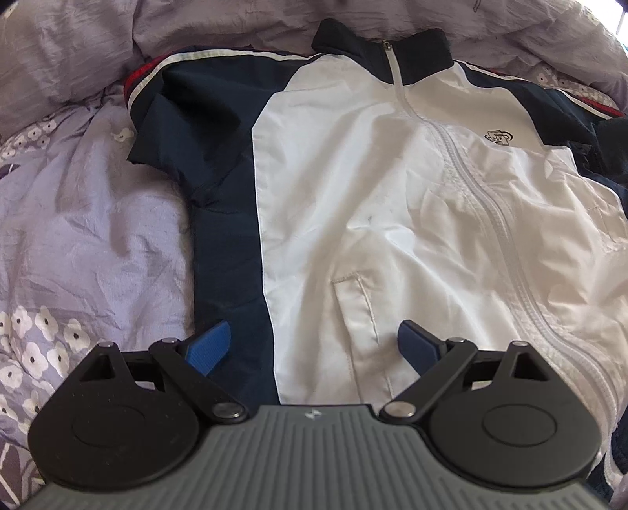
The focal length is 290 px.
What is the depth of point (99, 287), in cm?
17.1
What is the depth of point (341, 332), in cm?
17.3
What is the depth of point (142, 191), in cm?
22.7
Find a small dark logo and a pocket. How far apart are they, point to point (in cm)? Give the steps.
Small dark logo: at (500, 137), depth: about 29.1 cm
Pocket: at (367, 360), depth: about 16.3 cm
Offset across the image: about 29.2 cm
Depth offset = 29.1 - 16.3 = 12.8 cm
Straight-line distance = sqrt(offset across the image^2 + depth offset^2) = sqrt(29.2^2 + 12.8^2) = 31.9 cm
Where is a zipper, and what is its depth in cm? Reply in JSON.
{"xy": [554, 340], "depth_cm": 15.7}
